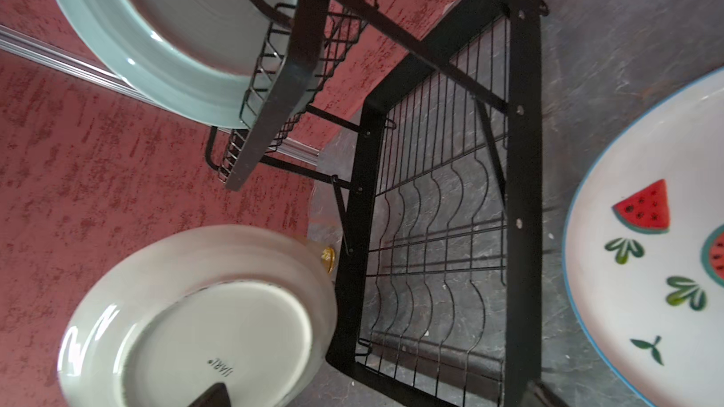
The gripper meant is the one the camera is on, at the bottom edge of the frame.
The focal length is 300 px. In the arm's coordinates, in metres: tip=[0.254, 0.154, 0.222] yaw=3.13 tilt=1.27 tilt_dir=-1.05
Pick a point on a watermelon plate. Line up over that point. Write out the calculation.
Watermelon plate: at (689, 249)
Where the gripper would land: (646, 400)
Offset right in the picture ≈ 0.054 m
Offset up in the picture ≈ 0.076 m
Picture right, in the arm's axes = (cos(yaw), sin(yaw)) = (cos(3.13), sin(3.13)) = (-1.000, 0.012)
Picture up, in the arm's axes = (-sin(yaw), cos(yaw)) = (-0.012, -1.000)
Move = offset right · picture right + offset up · picture up = 0.054 · (-1.000, 0.012) + 0.076 · (-0.012, -1.000) = (-0.055, -0.075) m
New position = tip + move = (0.254, 0.154) + (-0.055, -0.075) = (0.199, 0.079) m
Length of the move = √((-0.055)² + (-0.075)²) = 0.093 m
Already lined up (within 0.02 m)? 0.093 ≥ 0.02, so no
